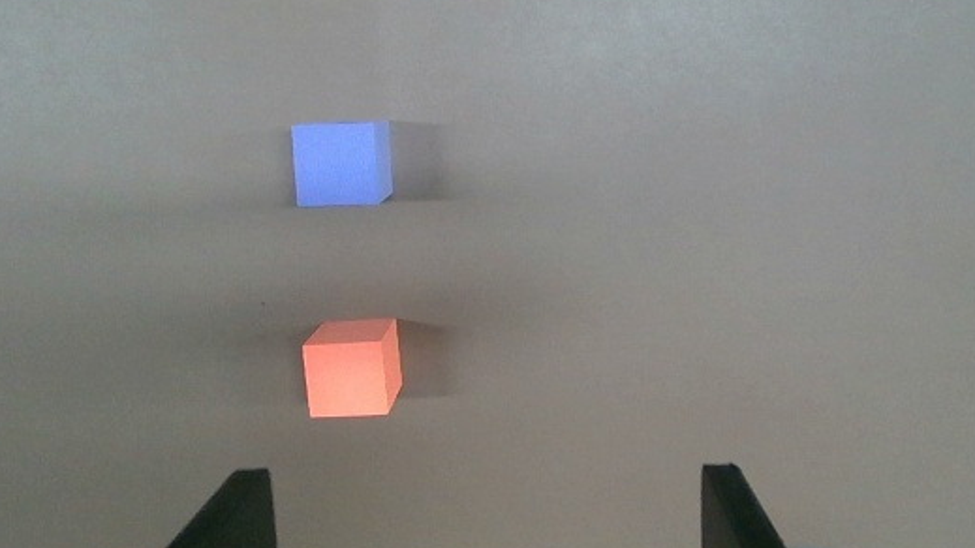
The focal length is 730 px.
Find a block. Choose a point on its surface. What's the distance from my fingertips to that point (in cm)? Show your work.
Where the fingertips would meet: at (488, 479), depth ≈ 16.4 cm
Block: at (350, 357), depth ≈ 55.5 cm
Ahead = object depth - fingertip depth = 55.5 - 16.4 = 39.1 cm
Right of the fingertips ≈ -13.1 cm
Down from the fingertips ≈ 4.9 cm
Distance = √(ahead² + right² + down²) = √(39.1² + (-13.1)² + 4.9²) = 41.5 cm
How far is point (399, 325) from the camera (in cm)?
61.2
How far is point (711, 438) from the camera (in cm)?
62.9
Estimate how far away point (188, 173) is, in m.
0.59
